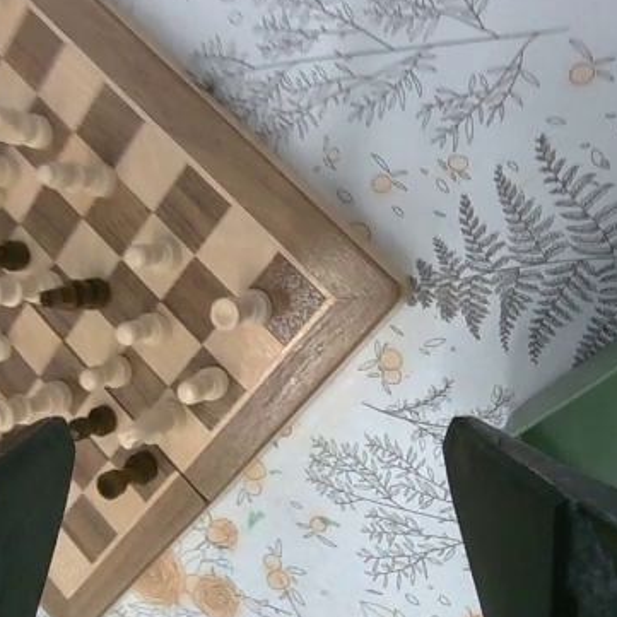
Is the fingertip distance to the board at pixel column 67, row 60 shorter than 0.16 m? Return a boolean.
false
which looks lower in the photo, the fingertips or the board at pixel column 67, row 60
the fingertips
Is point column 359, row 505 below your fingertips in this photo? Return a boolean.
true
